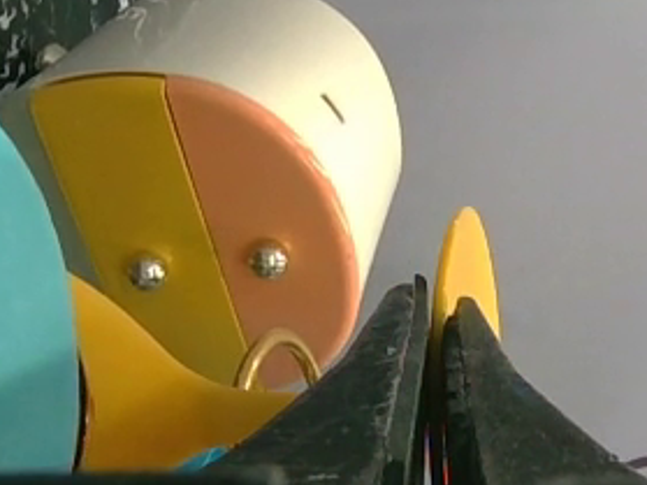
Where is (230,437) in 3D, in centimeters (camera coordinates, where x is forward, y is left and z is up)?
(17.8, 1.7, -3.6)

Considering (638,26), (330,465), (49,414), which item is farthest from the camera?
(638,26)

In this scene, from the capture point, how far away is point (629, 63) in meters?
0.754

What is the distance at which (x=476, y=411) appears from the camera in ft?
0.289

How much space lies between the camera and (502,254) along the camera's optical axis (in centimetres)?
81.4

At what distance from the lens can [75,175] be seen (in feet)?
1.725

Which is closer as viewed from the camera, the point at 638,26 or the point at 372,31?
the point at 638,26

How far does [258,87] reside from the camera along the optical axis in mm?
499

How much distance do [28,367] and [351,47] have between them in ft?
1.616

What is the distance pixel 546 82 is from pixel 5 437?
71.9 centimetres

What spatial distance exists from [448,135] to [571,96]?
4.60 inches

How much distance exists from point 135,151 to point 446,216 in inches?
15.31

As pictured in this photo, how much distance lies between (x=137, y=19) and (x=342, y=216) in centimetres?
18.9

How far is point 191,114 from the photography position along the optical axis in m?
0.489

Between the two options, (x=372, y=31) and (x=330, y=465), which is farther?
(x=372, y=31)

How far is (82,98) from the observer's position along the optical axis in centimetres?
49.8

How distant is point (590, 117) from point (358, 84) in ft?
0.942

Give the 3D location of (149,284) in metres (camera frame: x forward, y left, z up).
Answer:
(0.541, 0.098, -0.023)

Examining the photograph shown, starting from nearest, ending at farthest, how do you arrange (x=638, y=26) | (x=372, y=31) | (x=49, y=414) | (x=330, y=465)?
1. (x=330, y=465)
2. (x=49, y=414)
3. (x=638, y=26)
4. (x=372, y=31)

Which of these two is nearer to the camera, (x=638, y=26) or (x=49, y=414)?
(x=49, y=414)

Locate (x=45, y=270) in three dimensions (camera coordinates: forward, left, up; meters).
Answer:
(0.132, 0.038, -0.004)

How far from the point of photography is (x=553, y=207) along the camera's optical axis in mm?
792

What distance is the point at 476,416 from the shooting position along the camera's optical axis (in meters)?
0.087
